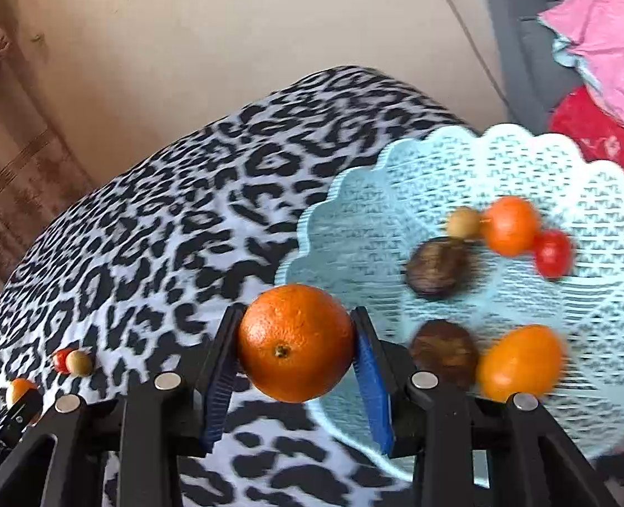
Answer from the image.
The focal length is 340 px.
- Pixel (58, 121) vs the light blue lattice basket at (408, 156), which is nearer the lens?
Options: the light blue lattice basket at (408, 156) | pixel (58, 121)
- the light blue lattice basket at (408, 156)
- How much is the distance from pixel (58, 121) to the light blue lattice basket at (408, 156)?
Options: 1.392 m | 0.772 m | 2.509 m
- 1.392 m
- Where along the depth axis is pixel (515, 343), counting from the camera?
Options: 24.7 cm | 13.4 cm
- 13.4 cm
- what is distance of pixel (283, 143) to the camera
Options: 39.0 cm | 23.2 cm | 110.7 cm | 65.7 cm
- 39.0 cm
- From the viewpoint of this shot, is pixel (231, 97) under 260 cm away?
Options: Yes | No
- Yes
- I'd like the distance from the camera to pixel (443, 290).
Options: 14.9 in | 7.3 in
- 7.3 in
